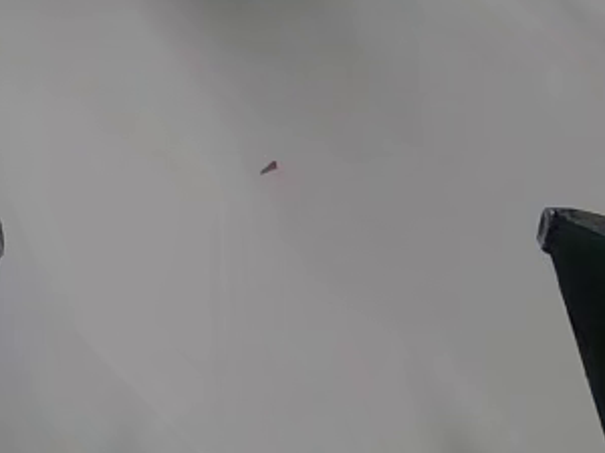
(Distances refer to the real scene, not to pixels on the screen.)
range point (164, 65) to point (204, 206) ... 0.06 meters.
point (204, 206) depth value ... 0.24 meters.
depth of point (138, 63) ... 0.27 meters.
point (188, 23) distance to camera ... 0.28 meters.
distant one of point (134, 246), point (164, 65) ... Point (164, 65).
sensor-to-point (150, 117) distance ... 0.26 meters.
